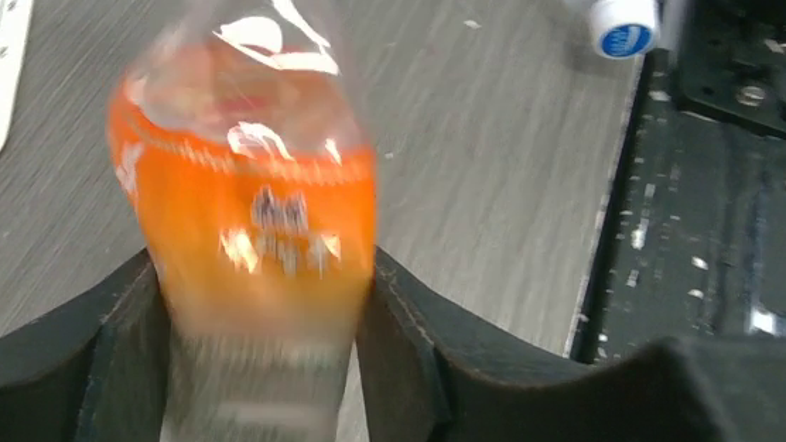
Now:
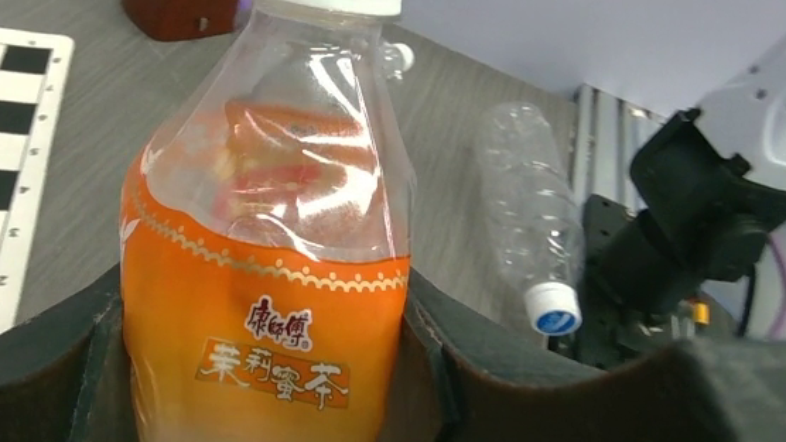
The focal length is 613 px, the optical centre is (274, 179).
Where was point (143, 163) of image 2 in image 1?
moved
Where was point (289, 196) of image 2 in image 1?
moved
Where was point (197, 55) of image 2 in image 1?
out of view
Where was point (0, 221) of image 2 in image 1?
out of view
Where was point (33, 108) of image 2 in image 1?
out of view
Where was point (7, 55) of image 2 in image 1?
out of view
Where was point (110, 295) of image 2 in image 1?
on the gripper
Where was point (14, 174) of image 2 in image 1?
out of view
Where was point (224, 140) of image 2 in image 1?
moved
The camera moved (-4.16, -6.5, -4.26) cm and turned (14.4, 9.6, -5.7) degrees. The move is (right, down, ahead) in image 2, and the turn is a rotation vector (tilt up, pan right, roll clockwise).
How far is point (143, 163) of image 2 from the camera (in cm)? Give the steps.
Same point in image 1: it moved, so can't triangulate
Depth: about 10.7 cm
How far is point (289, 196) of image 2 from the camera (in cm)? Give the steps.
Same point in image 1: it moved, so can't triangulate
Depth: about 9.7 cm
